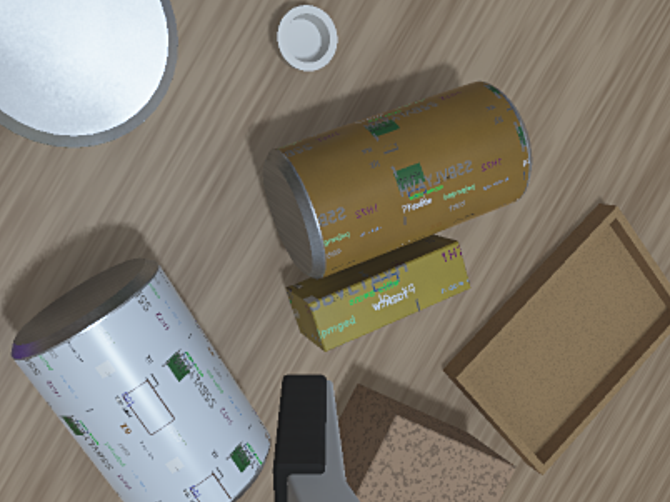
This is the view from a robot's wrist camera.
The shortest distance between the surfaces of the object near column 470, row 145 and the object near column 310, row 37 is 3 centimetres.
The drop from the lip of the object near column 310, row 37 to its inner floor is 1 centimetre.
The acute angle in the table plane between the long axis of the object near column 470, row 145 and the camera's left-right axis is 17°.
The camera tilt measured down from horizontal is 68°.
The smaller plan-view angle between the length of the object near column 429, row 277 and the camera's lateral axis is 18°.
